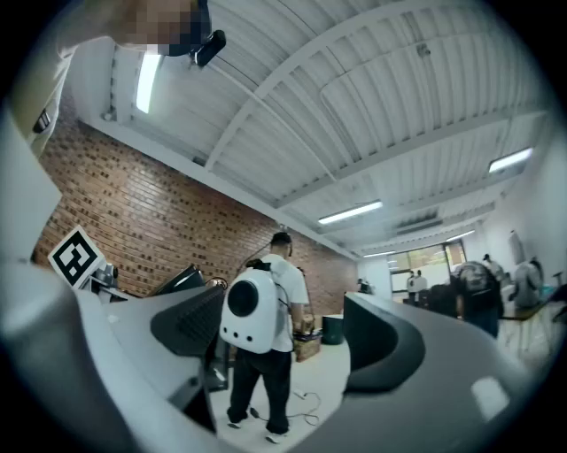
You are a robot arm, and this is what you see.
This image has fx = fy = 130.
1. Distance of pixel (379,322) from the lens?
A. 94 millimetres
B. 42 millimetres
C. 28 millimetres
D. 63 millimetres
B
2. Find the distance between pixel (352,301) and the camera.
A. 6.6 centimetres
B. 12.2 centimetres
A
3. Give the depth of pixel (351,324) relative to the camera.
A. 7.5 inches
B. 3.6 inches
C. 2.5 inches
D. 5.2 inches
C
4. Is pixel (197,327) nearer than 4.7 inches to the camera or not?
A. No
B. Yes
B
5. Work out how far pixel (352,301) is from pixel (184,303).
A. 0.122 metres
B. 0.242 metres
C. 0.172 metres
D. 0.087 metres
D
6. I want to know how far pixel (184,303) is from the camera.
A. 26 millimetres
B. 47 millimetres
B
